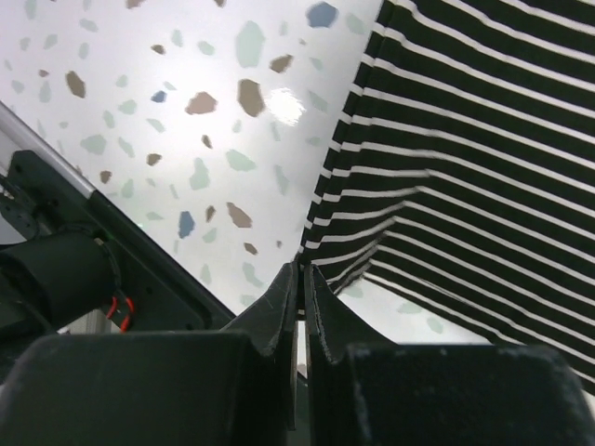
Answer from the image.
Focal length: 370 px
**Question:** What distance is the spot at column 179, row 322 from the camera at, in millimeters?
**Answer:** About 269 millimeters

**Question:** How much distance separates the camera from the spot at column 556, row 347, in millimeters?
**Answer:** About 195 millimeters

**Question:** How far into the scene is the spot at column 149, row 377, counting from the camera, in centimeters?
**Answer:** About 3 centimeters

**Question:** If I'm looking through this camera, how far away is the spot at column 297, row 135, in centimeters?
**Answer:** About 21 centimeters

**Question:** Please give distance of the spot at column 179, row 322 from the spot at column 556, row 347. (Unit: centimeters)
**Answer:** About 24 centimeters

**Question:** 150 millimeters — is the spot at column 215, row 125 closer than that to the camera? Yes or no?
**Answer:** No

